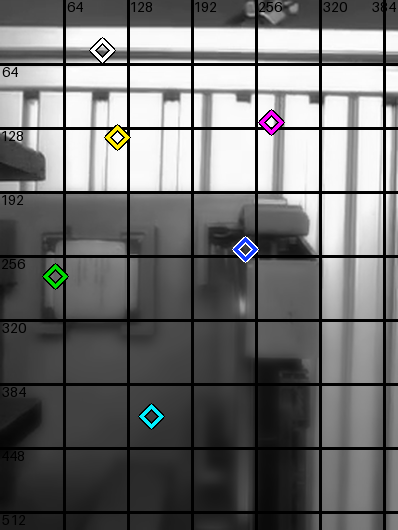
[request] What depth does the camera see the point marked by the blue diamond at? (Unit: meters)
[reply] The distance between the camera and the point marked by the blue diamond comes out to 0.169 meters.
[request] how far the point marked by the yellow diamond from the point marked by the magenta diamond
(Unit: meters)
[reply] The Euclidean distance from the point marked by the yellow diamond to the point marked by the magenta diamond measures 0.086 meters.
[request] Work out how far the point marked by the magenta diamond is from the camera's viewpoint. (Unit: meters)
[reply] The scene depth at the point marked by the magenta diamond is 0.311 meters.
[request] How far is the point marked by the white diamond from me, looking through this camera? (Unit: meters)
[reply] In this image, the depth of the point marked by the white diamond is roughly 0.311 meters.
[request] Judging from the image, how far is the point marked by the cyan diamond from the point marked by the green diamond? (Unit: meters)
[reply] The straight-line distance between the point marked by the cyan diamond and the point marked by the green diamond is 0.091 meters.
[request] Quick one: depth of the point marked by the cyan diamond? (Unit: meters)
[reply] Seen from the camera, the point marked by the cyan diamond lies at a depth of 0.307 meters.
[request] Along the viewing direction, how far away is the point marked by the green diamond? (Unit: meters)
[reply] Looking through the camera, the point marked by the green diamond is about 0.293 meters away.
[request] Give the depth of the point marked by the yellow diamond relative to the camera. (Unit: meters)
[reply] The depth of the point marked by the yellow diamond is 0.313 meters.
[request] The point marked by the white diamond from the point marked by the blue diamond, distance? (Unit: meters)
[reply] In the real scene, the point marked by the white diamond and the point marked by the blue diamond are separated by 0.195 meters, point to point.
